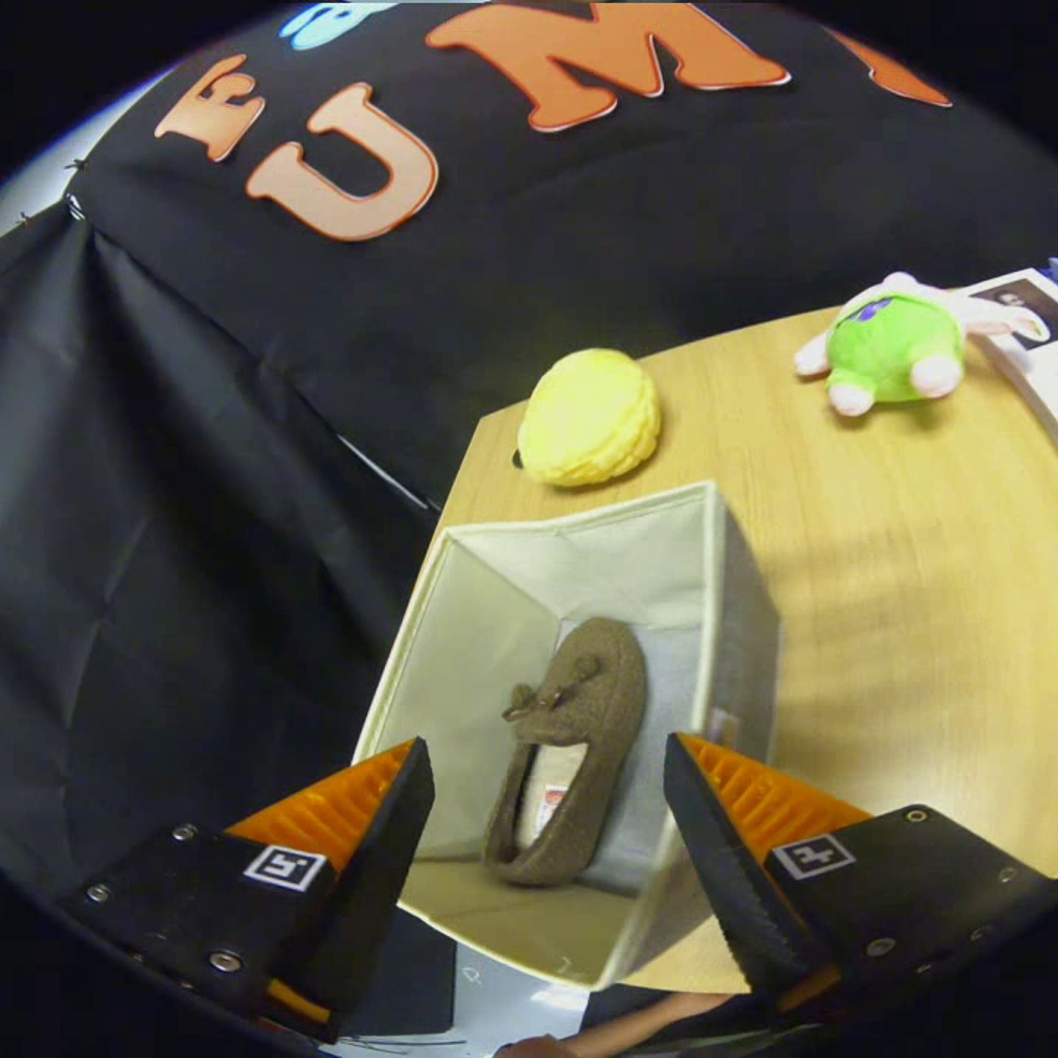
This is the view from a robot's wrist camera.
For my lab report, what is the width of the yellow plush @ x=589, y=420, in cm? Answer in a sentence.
The physical width of the yellow plush @ x=589, y=420 comes out to 15.0 centimetres.

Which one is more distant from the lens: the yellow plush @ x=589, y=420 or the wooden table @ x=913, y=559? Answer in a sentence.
Of the yellow plush @ x=589, y=420 and the wooden table @ x=913, y=559, the one farther from the camera is the yellow plush.

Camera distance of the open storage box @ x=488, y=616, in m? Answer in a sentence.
The camera sees the open storage box @ x=488, y=616 at a depth of 0.312 metres.

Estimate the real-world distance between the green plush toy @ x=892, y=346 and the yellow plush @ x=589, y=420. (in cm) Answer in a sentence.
A string stretched from the green plush toy @ x=892, y=346 to the yellow plush @ x=589, y=420 would measure 28.9 centimetres.

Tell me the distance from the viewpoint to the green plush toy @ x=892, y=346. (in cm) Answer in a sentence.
The green plush toy @ x=892, y=346 lies at roughly 26.5 centimetres from the camera.

